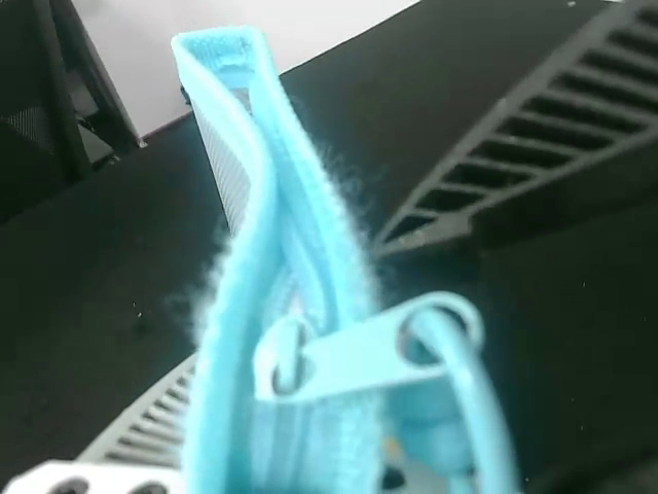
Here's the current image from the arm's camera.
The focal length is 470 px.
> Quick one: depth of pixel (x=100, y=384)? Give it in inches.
12.7 inches
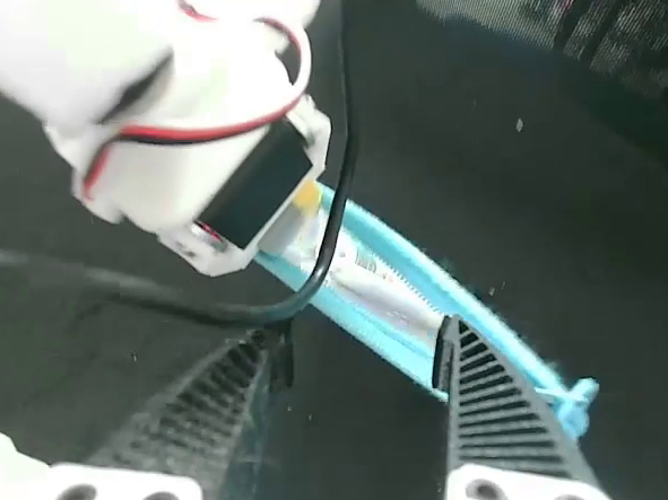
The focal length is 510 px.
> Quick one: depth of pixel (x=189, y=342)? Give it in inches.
13.2 inches
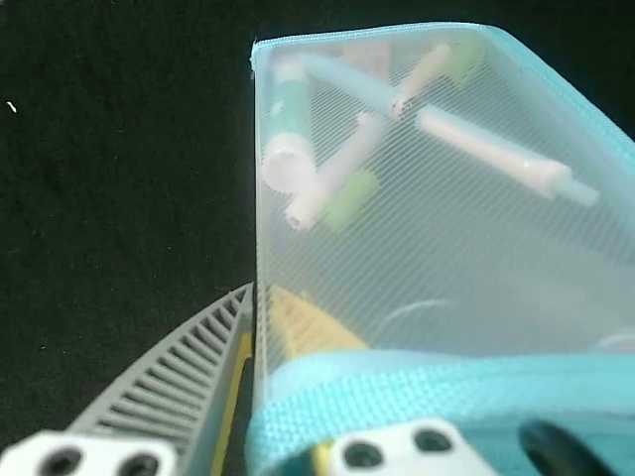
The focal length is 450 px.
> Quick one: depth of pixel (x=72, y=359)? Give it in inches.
11.6 inches
